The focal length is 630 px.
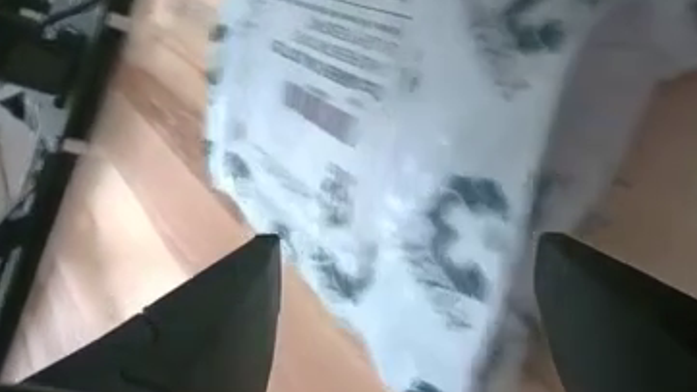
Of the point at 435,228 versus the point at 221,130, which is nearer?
the point at 435,228

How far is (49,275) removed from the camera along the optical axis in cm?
51.9

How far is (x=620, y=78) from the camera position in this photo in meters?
0.116

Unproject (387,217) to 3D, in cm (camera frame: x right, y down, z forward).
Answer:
(0.9, 0.5, 14.5)

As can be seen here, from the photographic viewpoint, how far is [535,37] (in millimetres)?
112

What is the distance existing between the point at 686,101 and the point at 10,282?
55.2 cm

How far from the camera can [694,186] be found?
0.141 m

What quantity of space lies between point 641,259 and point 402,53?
0.074 metres

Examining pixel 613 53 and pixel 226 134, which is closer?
pixel 613 53

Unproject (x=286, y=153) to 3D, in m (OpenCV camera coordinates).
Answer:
(-0.019, -0.013, 0.191)

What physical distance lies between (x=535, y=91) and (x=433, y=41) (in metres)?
0.032

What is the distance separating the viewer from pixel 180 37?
40.3cm

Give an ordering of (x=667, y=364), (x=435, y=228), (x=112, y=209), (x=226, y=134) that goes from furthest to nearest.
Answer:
(x=112, y=209) → (x=226, y=134) → (x=435, y=228) → (x=667, y=364)

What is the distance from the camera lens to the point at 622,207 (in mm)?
153

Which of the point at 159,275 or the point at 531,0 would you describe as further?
the point at 159,275

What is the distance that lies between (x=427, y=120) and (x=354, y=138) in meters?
0.028

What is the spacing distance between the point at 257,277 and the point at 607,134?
7.6 centimetres

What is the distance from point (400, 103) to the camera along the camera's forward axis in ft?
0.463

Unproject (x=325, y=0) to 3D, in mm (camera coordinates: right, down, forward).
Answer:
(-7, -55, 174)

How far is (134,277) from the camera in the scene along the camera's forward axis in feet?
1.243

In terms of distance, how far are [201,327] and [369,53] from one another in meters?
0.098

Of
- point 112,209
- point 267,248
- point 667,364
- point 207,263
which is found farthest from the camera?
point 112,209

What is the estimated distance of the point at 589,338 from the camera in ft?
0.289
